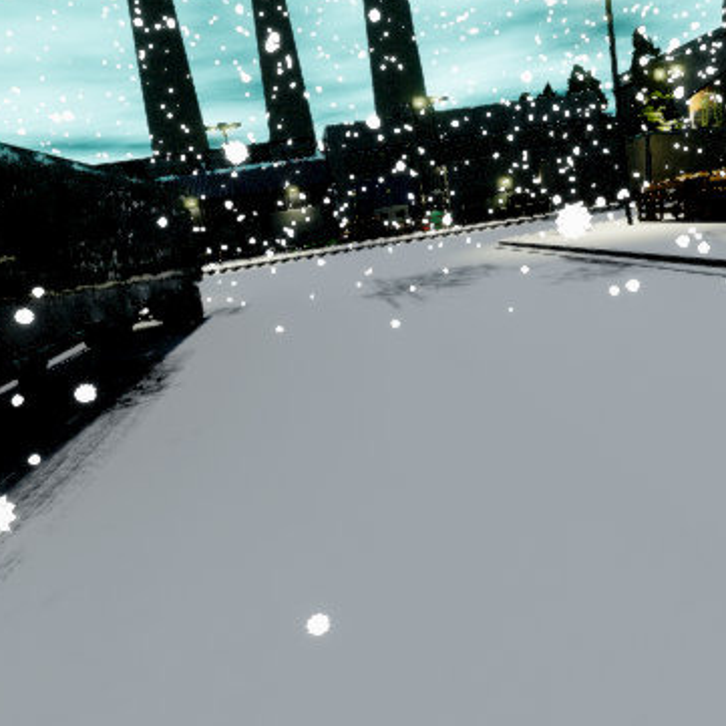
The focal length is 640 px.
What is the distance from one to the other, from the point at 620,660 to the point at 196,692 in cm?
225

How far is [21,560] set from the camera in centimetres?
584

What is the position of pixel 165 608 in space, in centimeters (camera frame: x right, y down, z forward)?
(-130, 163, 462)

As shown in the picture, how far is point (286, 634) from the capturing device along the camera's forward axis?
406 centimetres

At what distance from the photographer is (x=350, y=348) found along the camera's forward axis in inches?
474

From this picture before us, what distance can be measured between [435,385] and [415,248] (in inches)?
1153

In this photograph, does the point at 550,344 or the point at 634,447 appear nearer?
the point at 634,447

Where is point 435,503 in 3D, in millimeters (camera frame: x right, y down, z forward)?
(614, 1131, 5331)

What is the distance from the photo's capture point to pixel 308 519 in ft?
18.1

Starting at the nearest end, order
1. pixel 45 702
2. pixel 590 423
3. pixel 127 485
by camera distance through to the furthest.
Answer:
1. pixel 45 702
2. pixel 590 423
3. pixel 127 485

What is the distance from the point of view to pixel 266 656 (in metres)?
3.92

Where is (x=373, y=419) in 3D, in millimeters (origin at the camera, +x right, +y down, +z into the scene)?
(153, 646, 7776)

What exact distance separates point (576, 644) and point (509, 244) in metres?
25.4

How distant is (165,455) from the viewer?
788 cm

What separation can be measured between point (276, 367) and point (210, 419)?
106 inches

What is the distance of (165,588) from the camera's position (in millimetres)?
4898

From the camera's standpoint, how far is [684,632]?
3.37 m

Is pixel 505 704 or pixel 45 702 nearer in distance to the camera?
pixel 505 704

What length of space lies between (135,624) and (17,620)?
3.28 feet

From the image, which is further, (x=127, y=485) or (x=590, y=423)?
(x=127, y=485)

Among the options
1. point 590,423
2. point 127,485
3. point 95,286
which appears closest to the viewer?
point 590,423

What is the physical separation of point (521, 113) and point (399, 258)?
106ft

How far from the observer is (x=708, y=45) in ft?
214
